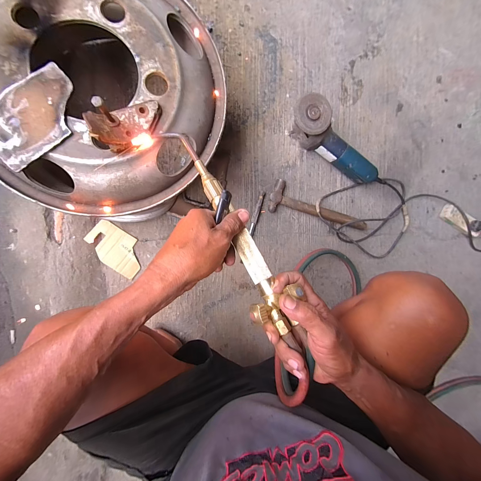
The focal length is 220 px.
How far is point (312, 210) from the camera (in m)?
0.600
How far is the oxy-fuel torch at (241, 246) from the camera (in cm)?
29.6
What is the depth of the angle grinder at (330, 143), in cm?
57.6
